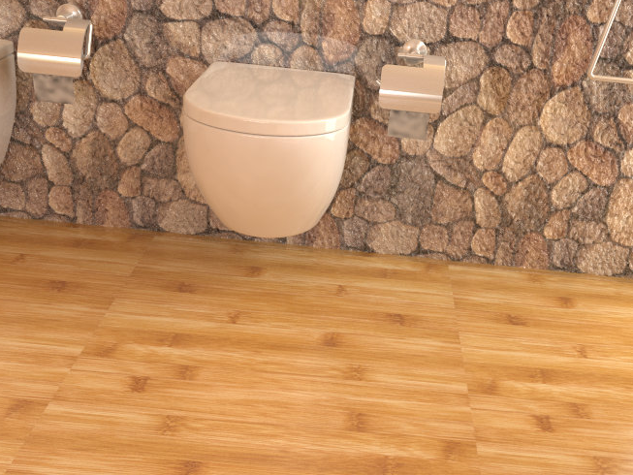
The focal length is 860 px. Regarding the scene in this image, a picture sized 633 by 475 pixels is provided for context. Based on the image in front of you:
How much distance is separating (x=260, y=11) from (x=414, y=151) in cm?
54

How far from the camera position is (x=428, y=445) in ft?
5.39

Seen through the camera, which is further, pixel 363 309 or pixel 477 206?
pixel 477 206

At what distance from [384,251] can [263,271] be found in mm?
361

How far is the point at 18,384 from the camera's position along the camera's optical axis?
5.70 feet

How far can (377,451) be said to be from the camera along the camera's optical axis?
63.5 inches

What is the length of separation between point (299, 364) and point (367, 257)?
0.62m

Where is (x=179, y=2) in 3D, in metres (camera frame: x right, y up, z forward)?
(-0.34, 0.59, 2.20)

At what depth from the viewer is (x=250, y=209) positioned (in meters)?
1.94

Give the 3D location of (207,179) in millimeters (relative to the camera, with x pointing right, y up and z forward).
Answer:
(-239, 127, 1916)

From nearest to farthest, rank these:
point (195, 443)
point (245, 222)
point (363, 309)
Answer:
point (195, 443)
point (245, 222)
point (363, 309)

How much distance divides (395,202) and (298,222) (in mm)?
433

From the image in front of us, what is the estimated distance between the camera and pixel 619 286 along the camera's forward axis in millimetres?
2375

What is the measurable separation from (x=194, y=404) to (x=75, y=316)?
45cm

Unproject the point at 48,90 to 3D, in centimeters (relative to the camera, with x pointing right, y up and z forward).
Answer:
(-66, 36, 217)

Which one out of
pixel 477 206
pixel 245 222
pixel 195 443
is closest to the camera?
pixel 195 443

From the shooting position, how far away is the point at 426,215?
2.37 metres

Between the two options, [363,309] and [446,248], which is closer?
[363,309]

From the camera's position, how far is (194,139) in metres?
1.86

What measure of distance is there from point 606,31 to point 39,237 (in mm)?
1569

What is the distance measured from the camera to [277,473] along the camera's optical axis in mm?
1536

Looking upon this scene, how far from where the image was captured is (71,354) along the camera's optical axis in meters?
1.85

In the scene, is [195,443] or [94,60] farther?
[94,60]
